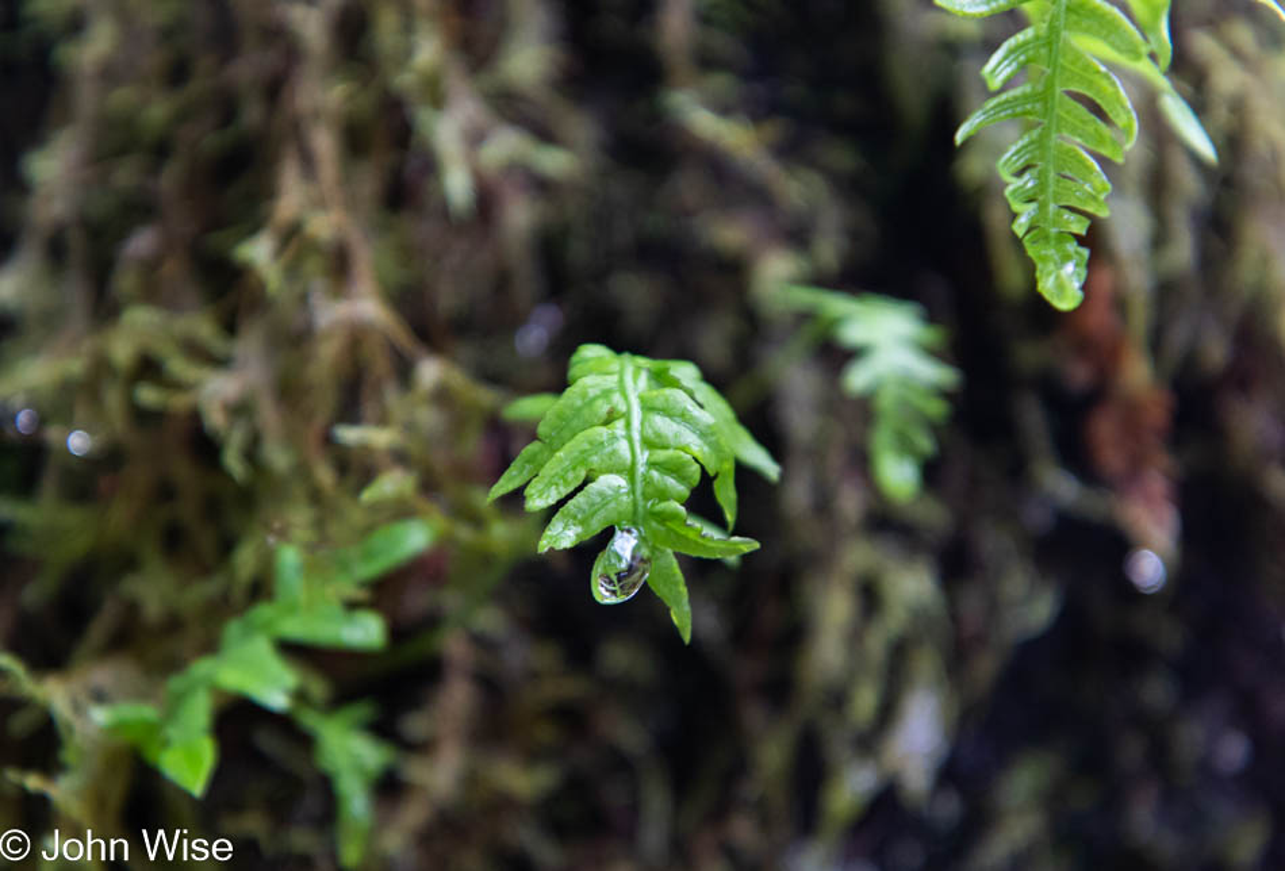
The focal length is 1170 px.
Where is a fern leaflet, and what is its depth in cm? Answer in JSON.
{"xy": [636, 469], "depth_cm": 10.0}
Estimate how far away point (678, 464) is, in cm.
10.0
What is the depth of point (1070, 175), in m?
0.102
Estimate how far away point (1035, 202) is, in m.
0.099
